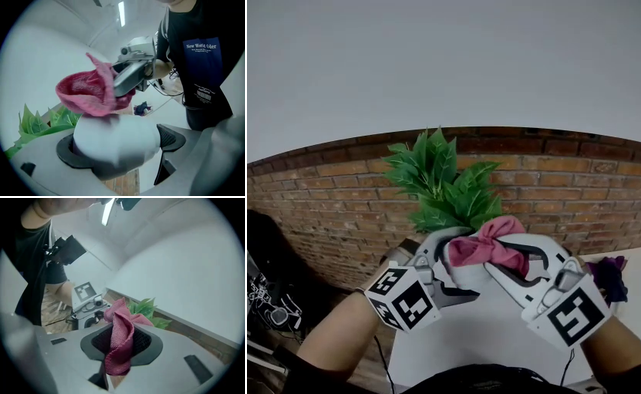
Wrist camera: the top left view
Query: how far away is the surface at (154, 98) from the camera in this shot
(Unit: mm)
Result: 852 mm
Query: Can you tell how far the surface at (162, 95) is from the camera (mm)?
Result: 748 mm
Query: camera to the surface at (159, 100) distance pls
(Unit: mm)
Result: 737 mm
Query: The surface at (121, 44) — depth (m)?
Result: 2.530 m
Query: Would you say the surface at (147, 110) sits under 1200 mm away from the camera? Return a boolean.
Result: true
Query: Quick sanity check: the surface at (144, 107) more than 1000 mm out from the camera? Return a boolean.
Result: false
